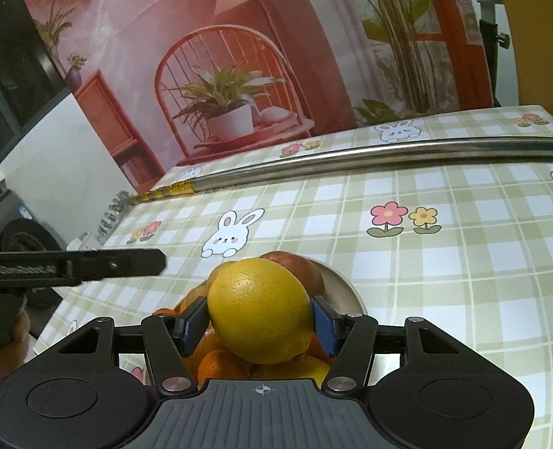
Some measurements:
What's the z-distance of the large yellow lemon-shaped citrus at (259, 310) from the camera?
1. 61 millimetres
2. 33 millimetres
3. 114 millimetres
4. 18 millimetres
3. 114 millimetres

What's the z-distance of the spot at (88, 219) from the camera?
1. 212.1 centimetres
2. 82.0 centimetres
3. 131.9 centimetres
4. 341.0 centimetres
3. 131.9 centimetres

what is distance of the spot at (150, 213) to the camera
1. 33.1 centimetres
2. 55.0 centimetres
2. 55.0 centimetres

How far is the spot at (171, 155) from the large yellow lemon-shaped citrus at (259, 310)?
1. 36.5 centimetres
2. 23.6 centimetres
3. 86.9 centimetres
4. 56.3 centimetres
3. 86.9 centimetres

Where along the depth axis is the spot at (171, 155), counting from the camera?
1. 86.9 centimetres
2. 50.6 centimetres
1. 86.9 centimetres

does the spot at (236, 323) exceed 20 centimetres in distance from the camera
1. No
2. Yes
1. No

